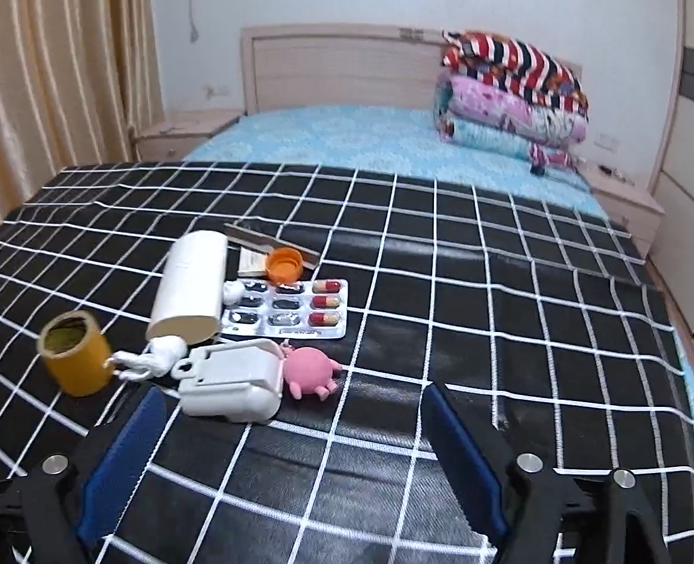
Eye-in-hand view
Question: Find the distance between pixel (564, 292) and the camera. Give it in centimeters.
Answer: 29.1 centimeters

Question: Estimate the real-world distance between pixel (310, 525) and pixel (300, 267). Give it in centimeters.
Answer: 19.3 centimeters

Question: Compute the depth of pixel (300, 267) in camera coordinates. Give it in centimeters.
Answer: 29.3 centimeters

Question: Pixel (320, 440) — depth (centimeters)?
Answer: 19.3 centimeters

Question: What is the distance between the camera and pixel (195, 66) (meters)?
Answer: 1.749 meters

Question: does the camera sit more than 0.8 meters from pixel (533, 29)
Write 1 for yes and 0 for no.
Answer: 1

